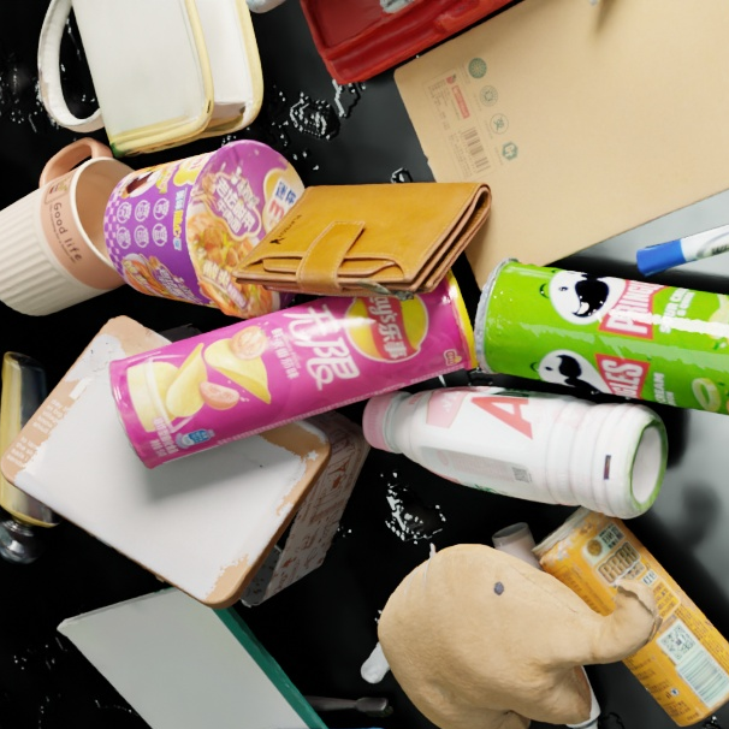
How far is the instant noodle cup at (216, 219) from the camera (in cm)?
71.9
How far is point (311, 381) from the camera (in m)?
0.637
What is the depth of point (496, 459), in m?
0.654
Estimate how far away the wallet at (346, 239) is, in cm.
66.5
